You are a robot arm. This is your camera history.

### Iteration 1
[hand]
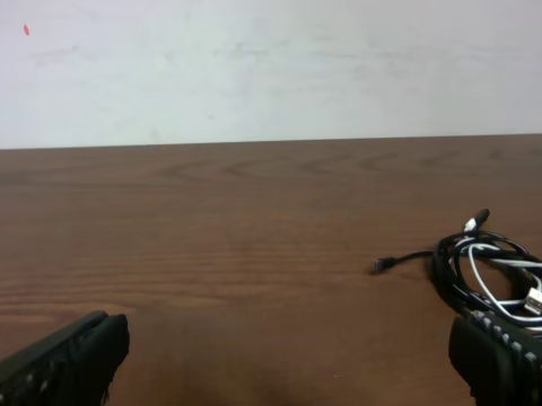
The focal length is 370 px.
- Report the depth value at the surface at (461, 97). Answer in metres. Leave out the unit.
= 0.63
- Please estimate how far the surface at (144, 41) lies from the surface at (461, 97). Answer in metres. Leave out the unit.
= 0.53
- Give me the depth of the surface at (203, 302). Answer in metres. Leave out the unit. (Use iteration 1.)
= 0.32

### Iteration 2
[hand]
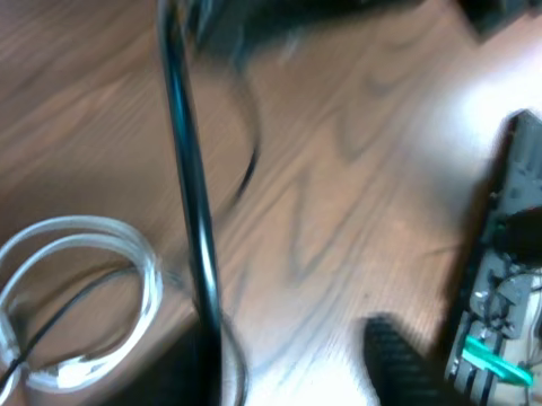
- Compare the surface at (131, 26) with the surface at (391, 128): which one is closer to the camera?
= surface at (131, 26)

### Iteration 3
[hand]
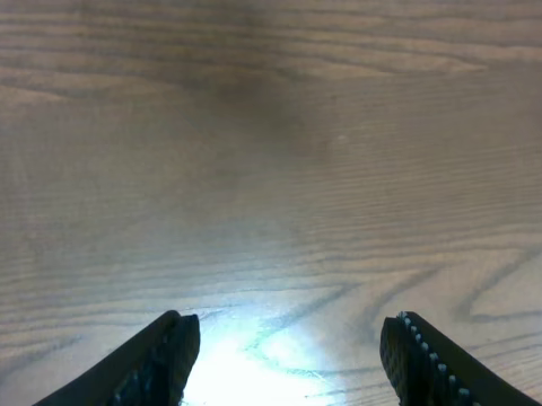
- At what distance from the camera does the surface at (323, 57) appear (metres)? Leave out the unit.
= 0.32
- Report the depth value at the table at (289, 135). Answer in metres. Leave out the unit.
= 0.31
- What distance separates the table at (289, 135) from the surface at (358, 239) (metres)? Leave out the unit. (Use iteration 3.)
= 0.11
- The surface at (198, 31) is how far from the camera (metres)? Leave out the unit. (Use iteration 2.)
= 0.13
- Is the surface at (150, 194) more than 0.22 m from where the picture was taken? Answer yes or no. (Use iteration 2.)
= Yes.
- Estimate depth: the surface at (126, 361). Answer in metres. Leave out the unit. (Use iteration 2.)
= 0.27
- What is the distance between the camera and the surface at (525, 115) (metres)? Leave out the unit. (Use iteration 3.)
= 0.34
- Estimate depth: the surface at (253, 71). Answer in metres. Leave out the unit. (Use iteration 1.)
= 0.56
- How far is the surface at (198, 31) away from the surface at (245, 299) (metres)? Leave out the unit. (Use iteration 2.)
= 0.23
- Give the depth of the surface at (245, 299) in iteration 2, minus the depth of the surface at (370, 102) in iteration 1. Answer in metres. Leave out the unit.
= -0.30
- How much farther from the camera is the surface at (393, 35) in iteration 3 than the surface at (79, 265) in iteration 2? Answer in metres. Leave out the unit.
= 0.05
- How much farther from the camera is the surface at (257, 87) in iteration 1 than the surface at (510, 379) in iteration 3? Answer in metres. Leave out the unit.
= 0.25
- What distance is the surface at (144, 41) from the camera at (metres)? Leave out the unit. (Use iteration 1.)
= 0.52
